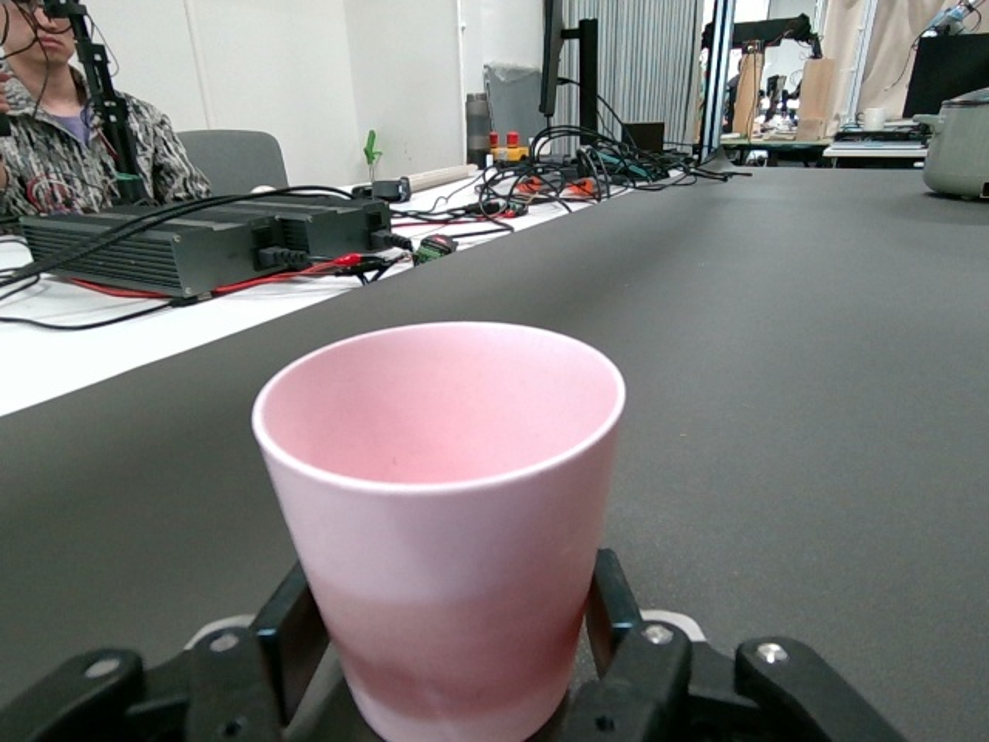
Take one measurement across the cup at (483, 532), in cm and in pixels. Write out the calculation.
Physical size ≈ 6.0 cm
Edge pixels: (291, 532), (601, 532)
Apparent size = 601 - 291 = 310 px
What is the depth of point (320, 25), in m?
2.518
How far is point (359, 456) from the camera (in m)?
0.149
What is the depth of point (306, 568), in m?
0.117
